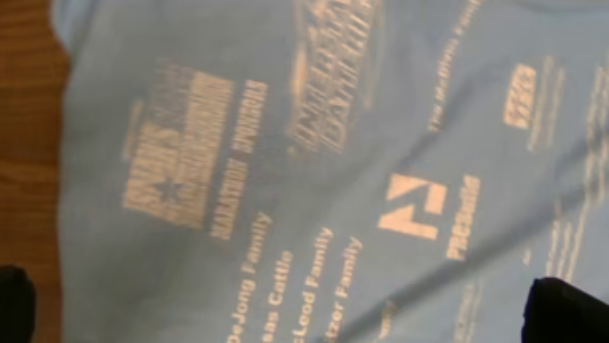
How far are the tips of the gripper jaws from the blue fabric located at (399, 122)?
Close to 25.2 cm.
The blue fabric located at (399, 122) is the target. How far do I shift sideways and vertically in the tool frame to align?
Move the gripper 7.6 cm right and 8.0 cm down.
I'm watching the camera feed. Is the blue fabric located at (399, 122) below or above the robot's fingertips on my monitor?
In the picture, the blue fabric located at (399, 122) is above the robot's fingertips.
